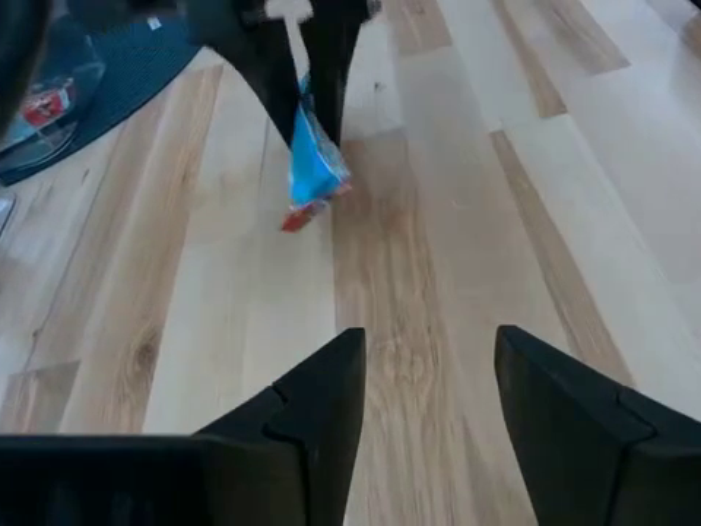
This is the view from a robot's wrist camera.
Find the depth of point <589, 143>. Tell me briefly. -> Around 228 millimeters.
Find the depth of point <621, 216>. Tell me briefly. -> Around 197 millimeters.
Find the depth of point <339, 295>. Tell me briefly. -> Around 217 millimeters.
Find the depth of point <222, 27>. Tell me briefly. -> Around 211 millimeters.
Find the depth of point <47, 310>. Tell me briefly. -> Around 272 millimeters.
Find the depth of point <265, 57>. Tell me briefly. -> Around 223 millimeters.
